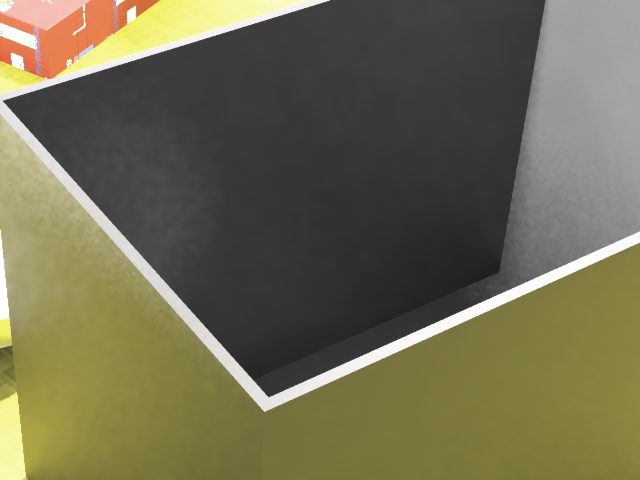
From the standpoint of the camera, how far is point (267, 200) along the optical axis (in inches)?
28.08

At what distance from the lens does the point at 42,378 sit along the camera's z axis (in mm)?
653

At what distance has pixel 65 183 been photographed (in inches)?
21.70

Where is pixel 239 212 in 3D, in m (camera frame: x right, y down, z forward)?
(-0.038, -0.013, 0.706)

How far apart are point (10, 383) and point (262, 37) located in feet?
0.804

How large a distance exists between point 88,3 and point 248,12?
0.128m

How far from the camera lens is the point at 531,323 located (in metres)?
0.530

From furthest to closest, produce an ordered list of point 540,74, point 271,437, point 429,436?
point 540,74
point 429,436
point 271,437

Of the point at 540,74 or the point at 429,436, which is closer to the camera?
the point at 429,436

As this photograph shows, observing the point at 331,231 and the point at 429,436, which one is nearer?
the point at 429,436

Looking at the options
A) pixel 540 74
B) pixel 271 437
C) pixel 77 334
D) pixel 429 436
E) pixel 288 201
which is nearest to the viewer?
pixel 271 437

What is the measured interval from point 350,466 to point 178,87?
0.203m

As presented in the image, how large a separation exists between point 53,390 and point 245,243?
0.414 ft

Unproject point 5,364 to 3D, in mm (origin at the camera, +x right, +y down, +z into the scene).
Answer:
(-165, 65, 788)

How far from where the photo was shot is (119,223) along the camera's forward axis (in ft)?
2.181

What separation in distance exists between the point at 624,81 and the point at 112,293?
29.9 centimetres

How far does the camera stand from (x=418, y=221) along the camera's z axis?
79.2 cm

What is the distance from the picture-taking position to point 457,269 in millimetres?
837

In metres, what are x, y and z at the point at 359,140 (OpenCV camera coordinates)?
(0.019, -0.048, 0.728)

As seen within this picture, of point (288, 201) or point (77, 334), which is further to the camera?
point (288, 201)

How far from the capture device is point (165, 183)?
2.190ft

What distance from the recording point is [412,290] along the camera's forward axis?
82.3 centimetres

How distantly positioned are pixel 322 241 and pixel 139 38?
13.54 inches
